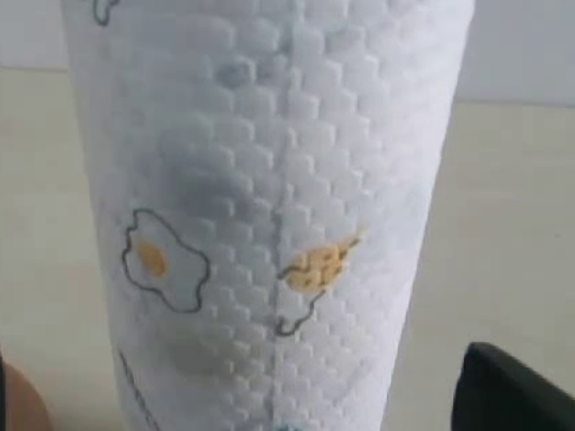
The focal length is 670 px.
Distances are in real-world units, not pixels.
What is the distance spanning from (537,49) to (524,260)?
20.0 cm

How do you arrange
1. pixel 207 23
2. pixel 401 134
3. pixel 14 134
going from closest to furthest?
pixel 207 23, pixel 401 134, pixel 14 134

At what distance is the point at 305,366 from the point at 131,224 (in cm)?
5.1

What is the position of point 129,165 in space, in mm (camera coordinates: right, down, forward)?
(-30, -9, 124)

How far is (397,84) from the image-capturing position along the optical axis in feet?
0.375

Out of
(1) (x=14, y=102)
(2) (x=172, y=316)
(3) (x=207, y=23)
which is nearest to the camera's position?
(3) (x=207, y=23)

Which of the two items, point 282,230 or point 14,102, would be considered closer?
point 282,230

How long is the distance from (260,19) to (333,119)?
0.071 ft

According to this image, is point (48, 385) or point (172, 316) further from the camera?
point (48, 385)

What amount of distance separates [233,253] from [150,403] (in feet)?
0.197

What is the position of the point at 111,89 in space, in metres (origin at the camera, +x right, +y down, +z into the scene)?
(-0.031, -0.022, 0.116)

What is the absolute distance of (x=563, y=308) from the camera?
0.378m

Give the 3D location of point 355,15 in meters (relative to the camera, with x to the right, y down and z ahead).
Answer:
(0.010, -0.030, 0.102)

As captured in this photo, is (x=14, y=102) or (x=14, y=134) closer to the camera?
(x=14, y=134)

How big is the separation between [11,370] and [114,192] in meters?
0.205

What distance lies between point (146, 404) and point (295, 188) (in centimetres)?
8.0

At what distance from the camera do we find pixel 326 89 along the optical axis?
108 millimetres

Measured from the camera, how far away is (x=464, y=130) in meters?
0.529

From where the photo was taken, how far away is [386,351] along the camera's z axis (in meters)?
0.169

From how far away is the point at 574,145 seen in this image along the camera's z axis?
0.517 meters

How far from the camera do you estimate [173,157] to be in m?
0.117

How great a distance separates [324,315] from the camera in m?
0.142

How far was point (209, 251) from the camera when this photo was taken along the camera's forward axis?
128 mm
